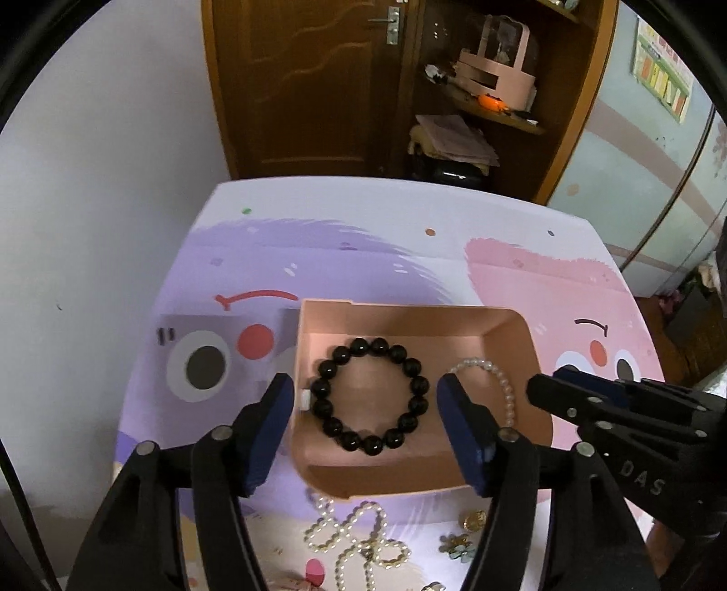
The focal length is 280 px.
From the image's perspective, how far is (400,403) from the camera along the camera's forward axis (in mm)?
203

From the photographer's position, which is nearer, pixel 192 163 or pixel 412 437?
pixel 412 437

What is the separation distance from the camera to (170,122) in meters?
0.663

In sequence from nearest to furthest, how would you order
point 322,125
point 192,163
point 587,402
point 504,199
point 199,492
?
point 199,492
point 587,402
point 504,199
point 192,163
point 322,125

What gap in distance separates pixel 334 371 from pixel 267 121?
4.373 ft

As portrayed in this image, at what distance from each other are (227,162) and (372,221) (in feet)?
4.347

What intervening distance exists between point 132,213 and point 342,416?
880 millimetres

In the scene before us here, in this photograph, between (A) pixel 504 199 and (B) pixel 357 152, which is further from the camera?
(B) pixel 357 152

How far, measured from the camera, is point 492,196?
37.7 centimetres

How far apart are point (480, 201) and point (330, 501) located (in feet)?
1.335

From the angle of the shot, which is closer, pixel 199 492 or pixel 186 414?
pixel 199 492

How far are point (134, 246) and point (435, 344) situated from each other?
0.902 meters

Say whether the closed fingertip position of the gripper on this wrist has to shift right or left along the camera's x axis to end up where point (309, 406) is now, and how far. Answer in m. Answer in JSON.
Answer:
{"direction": "left", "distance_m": 0.038}

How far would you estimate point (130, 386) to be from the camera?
188 mm

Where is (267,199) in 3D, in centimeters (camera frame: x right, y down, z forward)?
(-12.4, -14.4, 33.5)

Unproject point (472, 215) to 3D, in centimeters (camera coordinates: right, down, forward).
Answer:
(14.9, -12.5, 34.2)

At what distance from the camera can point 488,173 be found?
0.959m

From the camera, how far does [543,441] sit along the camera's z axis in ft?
0.500

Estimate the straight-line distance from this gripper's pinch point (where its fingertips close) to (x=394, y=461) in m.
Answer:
0.090

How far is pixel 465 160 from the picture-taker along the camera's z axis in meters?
0.881

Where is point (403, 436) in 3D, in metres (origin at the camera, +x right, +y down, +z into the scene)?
(0.029, 0.089, 0.180)

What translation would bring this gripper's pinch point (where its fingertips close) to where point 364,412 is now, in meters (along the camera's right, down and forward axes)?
(0.002, 0.042, 0.067)

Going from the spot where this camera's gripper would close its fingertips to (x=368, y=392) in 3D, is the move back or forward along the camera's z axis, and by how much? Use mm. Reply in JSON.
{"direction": "forward", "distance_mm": 76}

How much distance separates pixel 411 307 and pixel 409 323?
0.068ft

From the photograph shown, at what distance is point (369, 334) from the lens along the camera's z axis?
228mm

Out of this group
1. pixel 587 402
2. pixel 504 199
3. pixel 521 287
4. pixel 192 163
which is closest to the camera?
pixel 587 402

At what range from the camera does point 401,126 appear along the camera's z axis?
43.24 inches
